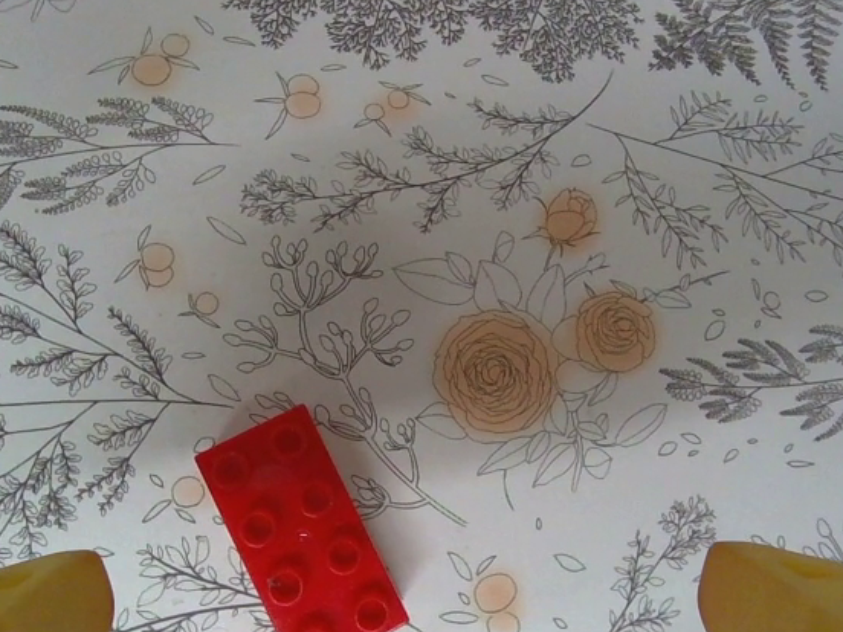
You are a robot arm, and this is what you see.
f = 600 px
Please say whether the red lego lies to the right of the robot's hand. No
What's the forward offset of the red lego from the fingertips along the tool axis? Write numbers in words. Forty-four millimetres
